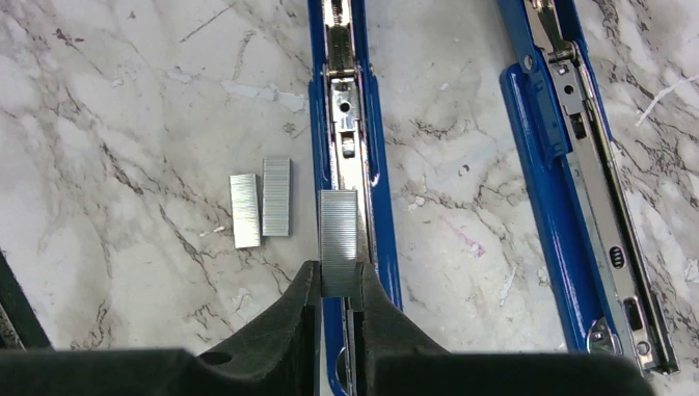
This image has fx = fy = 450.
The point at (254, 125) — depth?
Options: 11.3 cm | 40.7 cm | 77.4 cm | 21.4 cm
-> 21.4 cm
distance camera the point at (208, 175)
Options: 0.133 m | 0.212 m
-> 0.212 m
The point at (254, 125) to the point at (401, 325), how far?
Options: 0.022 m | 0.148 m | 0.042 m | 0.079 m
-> 0.148 m
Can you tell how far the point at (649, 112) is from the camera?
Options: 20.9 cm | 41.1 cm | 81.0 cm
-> 20.9 cm
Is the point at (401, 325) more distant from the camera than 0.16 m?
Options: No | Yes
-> No
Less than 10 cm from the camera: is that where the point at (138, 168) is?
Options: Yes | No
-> No
